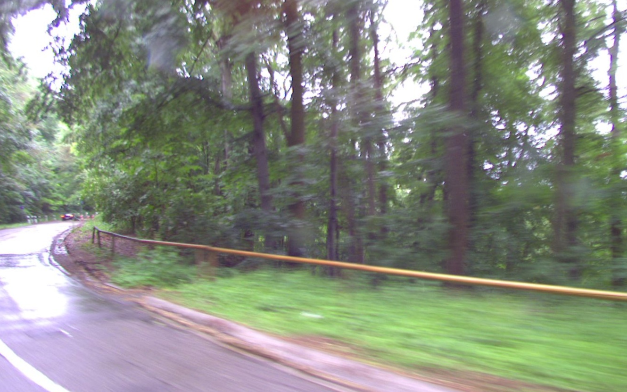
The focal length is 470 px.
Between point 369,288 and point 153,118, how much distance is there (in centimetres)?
1651

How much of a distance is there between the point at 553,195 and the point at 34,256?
1687cm

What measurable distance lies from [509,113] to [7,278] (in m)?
19.5

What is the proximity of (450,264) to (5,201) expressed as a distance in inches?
2448

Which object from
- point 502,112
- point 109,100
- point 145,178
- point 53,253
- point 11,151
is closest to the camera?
point 53,253

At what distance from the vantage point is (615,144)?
25403 millimetres

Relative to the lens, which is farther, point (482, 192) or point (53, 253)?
point (53, 253)

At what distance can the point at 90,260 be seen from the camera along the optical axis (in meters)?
15.8

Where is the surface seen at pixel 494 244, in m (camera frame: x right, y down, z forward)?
(6.70, 1.72, 16.86)

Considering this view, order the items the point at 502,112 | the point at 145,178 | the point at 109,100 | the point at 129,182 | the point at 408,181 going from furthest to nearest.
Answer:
the point at 109,100 → the point at 145,178 → the point at 129,182 → the point at 502,112 → the point at 408,181

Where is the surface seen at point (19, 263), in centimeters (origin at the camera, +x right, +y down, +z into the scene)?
(-886, 200, 1500)

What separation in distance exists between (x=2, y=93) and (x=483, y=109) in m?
40.8

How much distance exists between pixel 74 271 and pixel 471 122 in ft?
37.4

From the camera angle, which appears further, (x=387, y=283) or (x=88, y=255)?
(x=88, y=255)

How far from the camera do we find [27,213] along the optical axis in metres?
73.5

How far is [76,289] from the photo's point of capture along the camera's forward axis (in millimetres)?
10216

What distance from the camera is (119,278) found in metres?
11.1

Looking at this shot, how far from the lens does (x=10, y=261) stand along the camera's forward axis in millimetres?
15531

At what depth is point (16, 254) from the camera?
17.7m

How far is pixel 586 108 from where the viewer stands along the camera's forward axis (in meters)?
21.4

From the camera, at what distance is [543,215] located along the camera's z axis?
19484 millimetres

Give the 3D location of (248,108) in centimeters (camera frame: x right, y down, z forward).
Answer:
(-294, -390, 2201)
